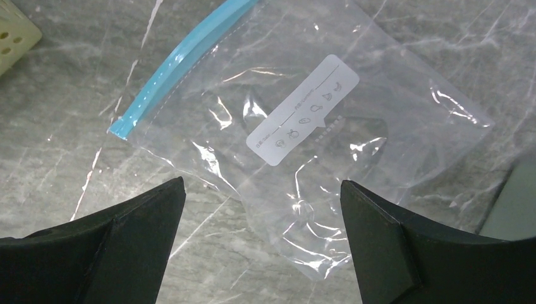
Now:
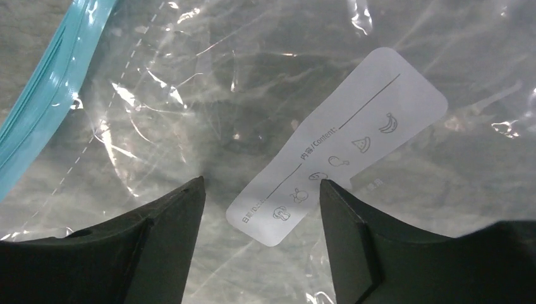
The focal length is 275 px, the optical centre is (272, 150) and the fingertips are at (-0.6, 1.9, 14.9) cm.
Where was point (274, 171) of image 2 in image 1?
[275, 117]
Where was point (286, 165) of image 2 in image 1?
[283, 113]
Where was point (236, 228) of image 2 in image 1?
[252, 150]
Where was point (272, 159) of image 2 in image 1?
[276, 111]
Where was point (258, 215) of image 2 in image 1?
[266, 144]
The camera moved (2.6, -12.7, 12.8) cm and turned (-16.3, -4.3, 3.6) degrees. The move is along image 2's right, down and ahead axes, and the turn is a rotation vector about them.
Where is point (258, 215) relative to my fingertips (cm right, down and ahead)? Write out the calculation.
Same point in image 1: (266, 144)
Lens distortion: small
With the camera's turn undone = (266, 144) rotated by (16.3, 4.3, -3.6) degrees = (284, 63)
Parallax in y = 63 − 215 = -152 px
Pixels from centre = 63 − 150 = -87 px
Depth = (focal length × move down − pixels from centre × move ahead) ÷ parallax = (275 × (-12.7) − (-87) × 12.8) ÷ (-152) = (-3492.5 − (-1113.6)) ÷ (-152) = -2378.9 ÷ (-152) = 15.7 cm
Right of the camera = (x − centre x) × depth ÷ focal length = (258 − 272) × 15.7 ÷ 275 = -0.8 cm
Down from the camera = (y − centre y) × depth ÷ focal length = (215 − 150) × 15.7 ÷ 275 = 3.7 cm
From the fingertips = (right, down, depth) − fingertips = (-0.8, 3.7, 15.7) − (-0.6, 1.9, 14.9) = (-0.2, 1.8, 0.8) cm
Would closing now pinch that exact spot? maybe
